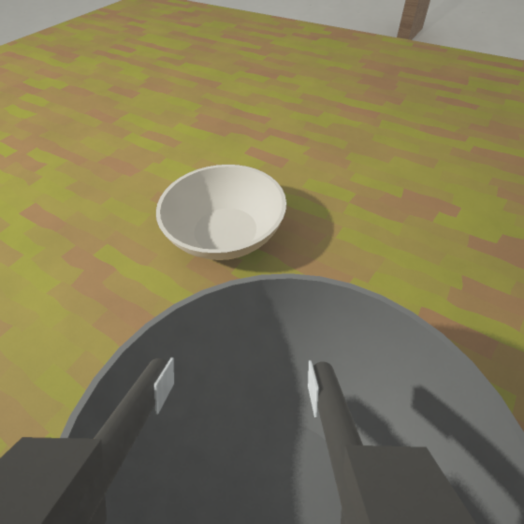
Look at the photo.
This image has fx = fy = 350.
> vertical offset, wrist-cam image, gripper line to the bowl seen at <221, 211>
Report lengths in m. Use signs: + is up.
0.059
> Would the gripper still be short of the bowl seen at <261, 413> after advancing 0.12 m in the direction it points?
No
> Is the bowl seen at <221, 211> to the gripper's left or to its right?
left
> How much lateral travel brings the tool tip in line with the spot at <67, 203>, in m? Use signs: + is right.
-0.177
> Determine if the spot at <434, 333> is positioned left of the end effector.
No
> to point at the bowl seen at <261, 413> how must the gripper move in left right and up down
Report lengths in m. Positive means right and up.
0.007, -0.051
